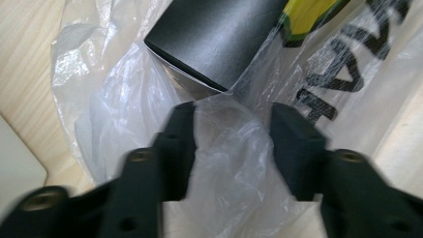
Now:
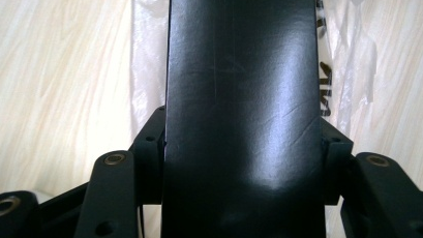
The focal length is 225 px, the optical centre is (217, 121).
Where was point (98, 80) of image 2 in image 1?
out of view
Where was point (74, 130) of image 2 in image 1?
[34, 12]
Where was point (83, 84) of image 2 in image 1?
out of view
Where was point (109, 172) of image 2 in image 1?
on the gripper
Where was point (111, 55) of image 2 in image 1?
out of view
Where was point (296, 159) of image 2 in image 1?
moved
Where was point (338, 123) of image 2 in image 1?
[416, 105]
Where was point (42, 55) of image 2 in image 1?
out of view
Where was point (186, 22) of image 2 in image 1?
out of view
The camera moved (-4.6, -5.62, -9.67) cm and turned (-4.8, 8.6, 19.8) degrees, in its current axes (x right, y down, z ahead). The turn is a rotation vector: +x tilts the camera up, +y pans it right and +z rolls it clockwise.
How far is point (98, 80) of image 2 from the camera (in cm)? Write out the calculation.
Match in image 1: out of view, so can't triangulate
Depth ≈ 25.9 cm
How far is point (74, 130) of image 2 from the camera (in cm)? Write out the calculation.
Match in image 1: (34, 12)
Lens distortion: small
Without the rotation = (34, 12) rotated by (4.8, -8.6, -19.8) degrees = (-76, 58)
Disparity in x = -76 - 74 = -150 px
Pixels from centre = -76 - 217 = -293 px
Depth = (focal length * move right - pixels from centre * move ahead) / disparity = (225 * (-4.6) - (-293) * (-9.67)) / (-150) = (-1035 - 2833.31) / (-150) = -3868.31 / (-150) = 25.8 cm
